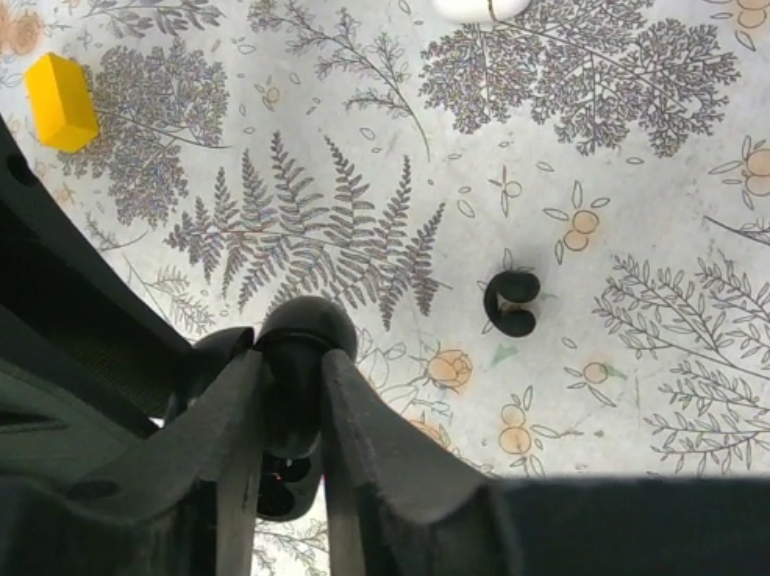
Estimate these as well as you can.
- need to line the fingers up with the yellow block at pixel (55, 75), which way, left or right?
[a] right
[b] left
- [b] left
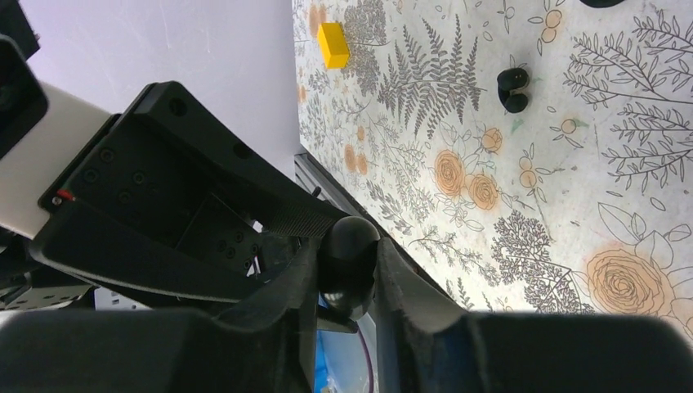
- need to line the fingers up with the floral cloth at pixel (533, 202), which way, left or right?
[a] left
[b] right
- [b] right
